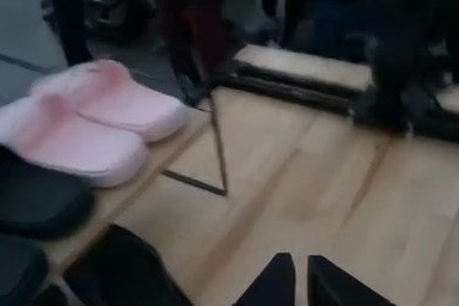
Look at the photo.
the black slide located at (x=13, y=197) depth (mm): 394
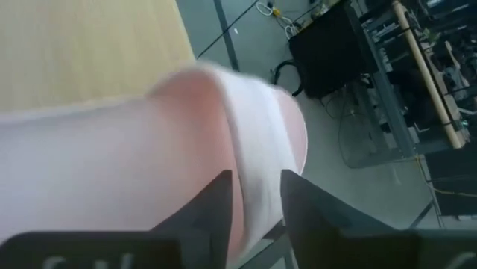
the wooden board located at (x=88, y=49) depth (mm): 281
